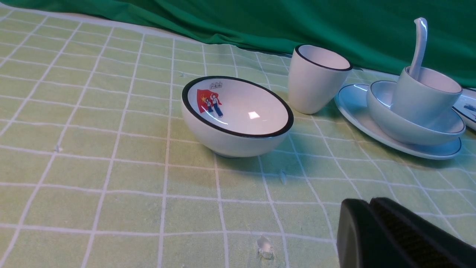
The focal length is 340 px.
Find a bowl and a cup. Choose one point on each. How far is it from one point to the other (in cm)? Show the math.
Bowl: pixel (238, 117), depth: about 38.4 cm
Cup: pixel (319, 68), depth: about 40.9 cm
Gap across the image: about 11.6 cm
Depth gap = 40.9 - 38.4 = 2.5 cm
Total distance = sqrt(gap across the image^2 + depth gap^2) = sqrt(11.6^2 + 2.5^2) = 11.9 cm
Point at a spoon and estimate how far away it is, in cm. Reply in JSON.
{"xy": [420, 21], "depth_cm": 43.0}
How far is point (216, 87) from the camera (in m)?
0.378
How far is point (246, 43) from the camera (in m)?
0.607
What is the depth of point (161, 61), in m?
0.493
